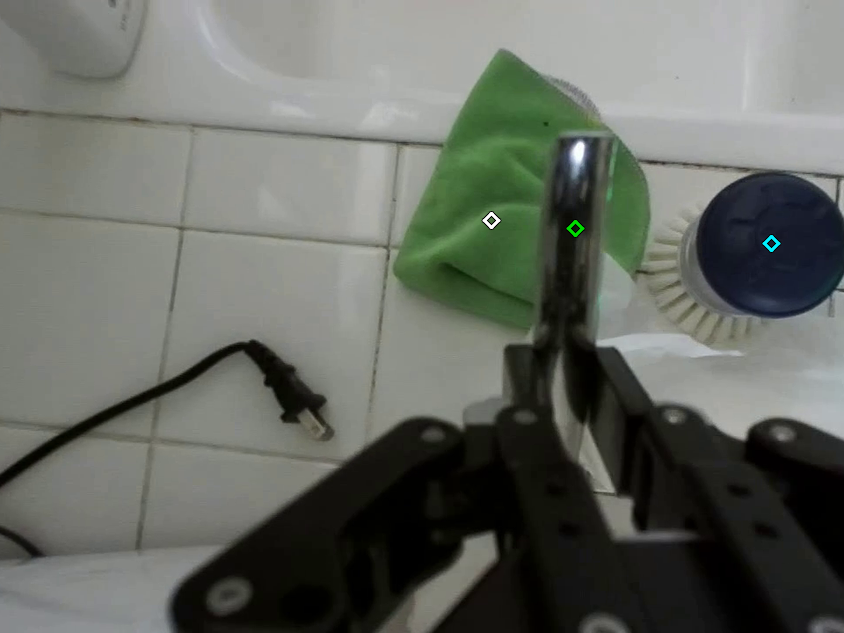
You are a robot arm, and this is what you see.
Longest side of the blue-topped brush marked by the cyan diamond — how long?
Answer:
3.6 inches.
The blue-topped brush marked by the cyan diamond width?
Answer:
2.2 inches.
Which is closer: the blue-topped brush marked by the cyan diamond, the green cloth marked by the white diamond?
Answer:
The blue-topped brush.
